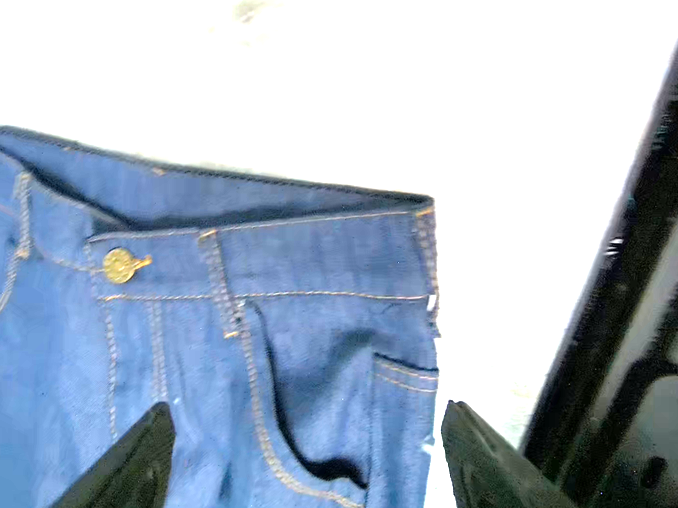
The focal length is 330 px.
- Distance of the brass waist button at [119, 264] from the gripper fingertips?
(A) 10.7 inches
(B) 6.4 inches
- B
